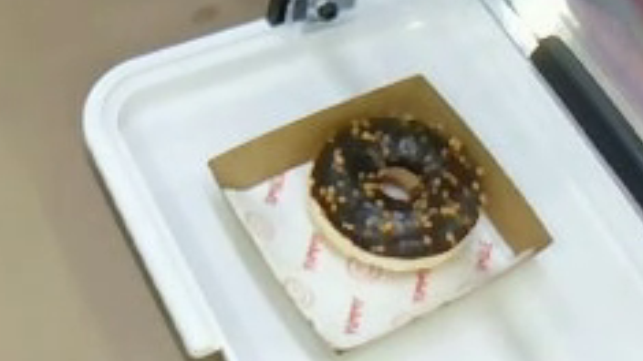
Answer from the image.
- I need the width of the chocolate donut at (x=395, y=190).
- Roughly 9.1cm
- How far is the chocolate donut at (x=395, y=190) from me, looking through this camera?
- Roughly 52.6cm
